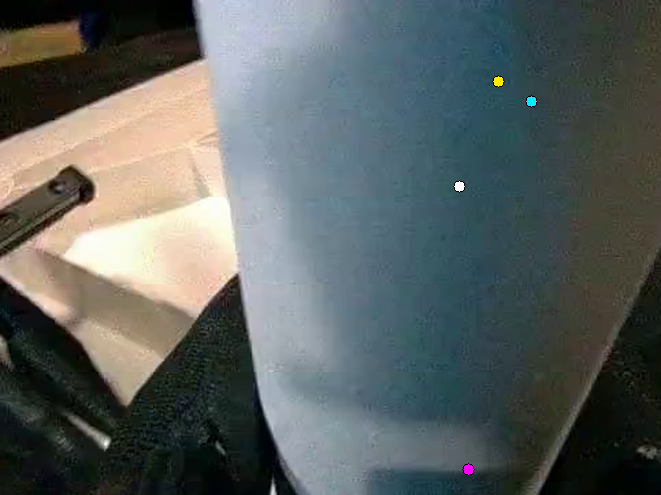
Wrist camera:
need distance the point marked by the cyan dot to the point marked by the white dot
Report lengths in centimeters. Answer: 0.9 cm
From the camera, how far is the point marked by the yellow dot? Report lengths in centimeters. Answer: 3.9 cm
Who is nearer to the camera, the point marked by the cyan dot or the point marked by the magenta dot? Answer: the point marked by the cyan dot
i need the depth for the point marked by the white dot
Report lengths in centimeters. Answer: 4.4 cm
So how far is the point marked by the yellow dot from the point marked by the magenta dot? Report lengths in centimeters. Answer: 4.6 cm
